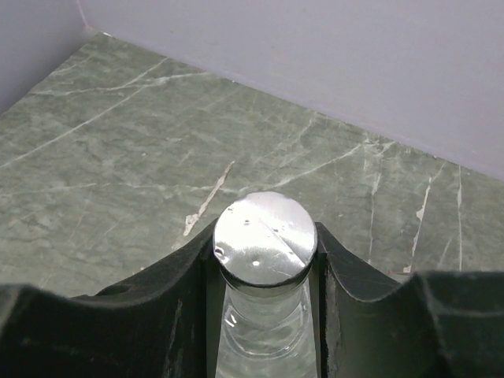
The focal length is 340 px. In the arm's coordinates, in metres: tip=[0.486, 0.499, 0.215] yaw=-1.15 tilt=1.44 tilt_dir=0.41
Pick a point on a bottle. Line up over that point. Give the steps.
Bottle: pixel (264, 247)
Going straight down, the gripper lands at: (270, 230)
Error right in the picture: about -0.003 m
Error up in the picture: about -0.024 m
Picture right, in the arm's axes = (cos(yaw), sin(yaw)) = (cos(-1.15), sin(-1.15)) = (0.408, -0.913)
Picture up, in the arm's axes = (-sin(yaw), cos(yaw)) = (0.913, 0.408)
Move = error right * picture right + error up * picture up = -0.003 * (0.408, -0.913) + (-0.024) * (0.913, 0.408) = (-0.023, -0.007) m
New position = tip + move = (0.486, 0.499) + (-0.023, -0.007) = (0.463, 0.492) m
Distance to move = sqrt((-0.023)^2 + (-0.007)^2) = 0.024 m
Lined up to begin with (within 0.02 m)? 0.024 >= 0.02, so no
